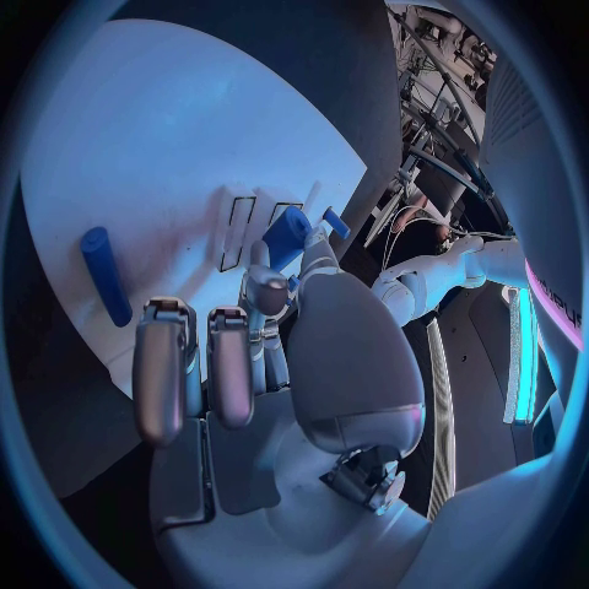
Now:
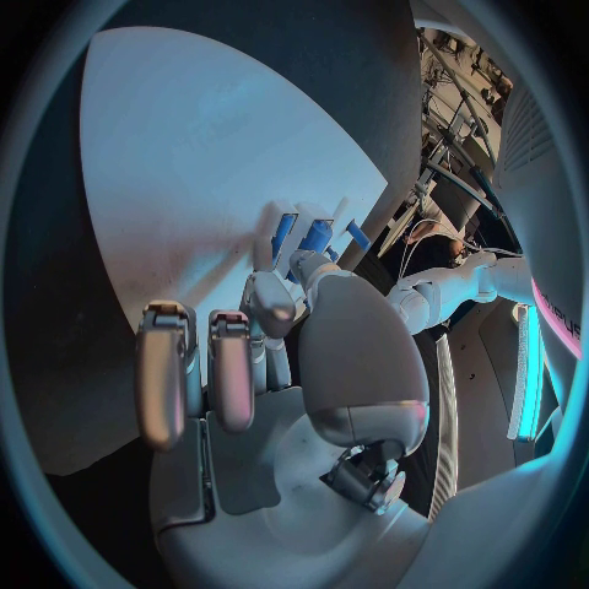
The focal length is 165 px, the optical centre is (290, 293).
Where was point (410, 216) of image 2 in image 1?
[395, 204]
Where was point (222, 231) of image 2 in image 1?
[168, 225]
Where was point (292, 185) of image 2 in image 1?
[247, 167]
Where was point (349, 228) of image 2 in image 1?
[326, 217]
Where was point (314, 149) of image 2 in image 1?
[270, 123]
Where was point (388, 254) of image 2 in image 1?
[374, 244]
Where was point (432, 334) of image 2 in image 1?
[422, 320]
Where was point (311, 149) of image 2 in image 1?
[265, 123]
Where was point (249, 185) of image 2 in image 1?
[192, 170]
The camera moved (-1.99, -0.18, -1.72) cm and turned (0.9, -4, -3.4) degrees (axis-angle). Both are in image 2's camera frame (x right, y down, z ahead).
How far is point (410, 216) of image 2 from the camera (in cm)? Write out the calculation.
Match in image 1: (395, 204)
Lens distortion: too large to triangulate
Estimated depth ≈ 133.2 cm
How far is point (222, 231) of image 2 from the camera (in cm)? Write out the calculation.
Match in image 1: (168, 225)
Lens distortion: too large to triangulate
Estimated depth ≈ 10.2 cm
